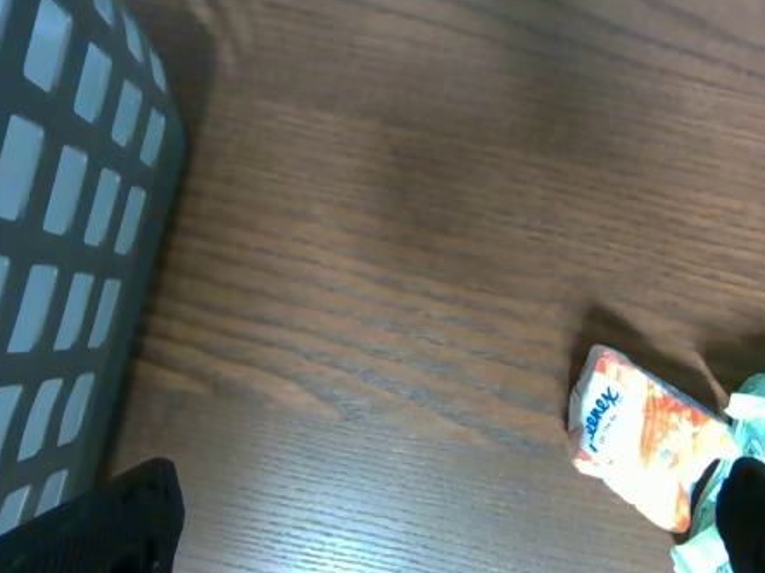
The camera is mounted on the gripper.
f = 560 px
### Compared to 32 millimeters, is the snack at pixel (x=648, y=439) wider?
Yes.

